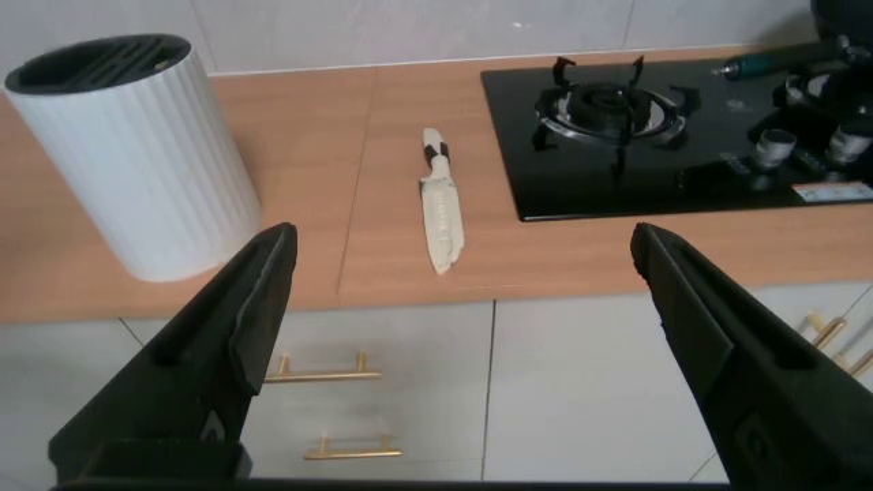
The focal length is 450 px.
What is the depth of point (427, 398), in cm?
63.2
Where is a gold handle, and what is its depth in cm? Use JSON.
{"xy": [362, 374], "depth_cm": 51.8}
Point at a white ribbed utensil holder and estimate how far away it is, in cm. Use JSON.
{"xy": [134, 138], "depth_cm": 35.0}
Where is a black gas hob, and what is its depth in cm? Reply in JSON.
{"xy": [629, 138], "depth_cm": 60.8}
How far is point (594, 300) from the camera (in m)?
0.47
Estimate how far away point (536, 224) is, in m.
0.49
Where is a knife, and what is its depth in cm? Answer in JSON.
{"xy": [444, 227], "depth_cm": 48.0}
